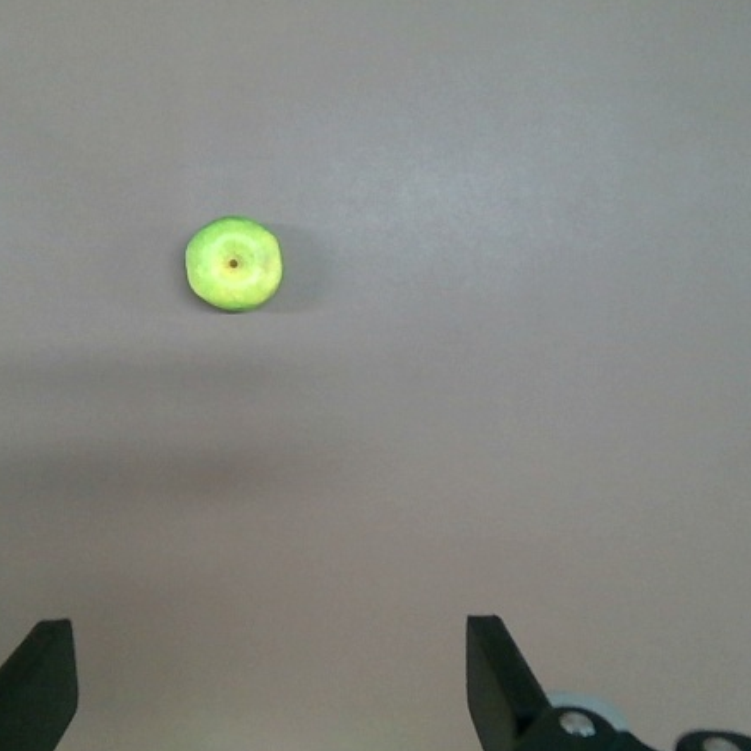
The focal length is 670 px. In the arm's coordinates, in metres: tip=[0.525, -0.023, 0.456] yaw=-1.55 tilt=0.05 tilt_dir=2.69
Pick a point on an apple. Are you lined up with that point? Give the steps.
Apple: at (232, 256)
Spot straight below the gripper: (310, 372)
Gap right in the image: about -0.060 m
Gap up in the image: about 0.103 m
Image right, in the arm's axes = (cos(yaw), sin(yaw)) = (cos(-1.55), sin(-1.55)) = (0.021, -1.000)
Image up, in the arm's axes = (-sin(yaw), cos(yaw)) = (1.000, 0.021)
Move = gap right * image right + gap up * image up = -0.060 * (0.021, -1.000) + 0.103 * (1.000, 0.021) = (0.102, 0.062) m
Target = tip + move = (0.525, -0.023) + (0.102, 0.062) = (0.627, 0.039) m
Length of the move = sqrt(0.102^2 + 0.062^2) = 0.119 m
Lined up (within 0.02 m)? 0.119 >= 0.02, so no
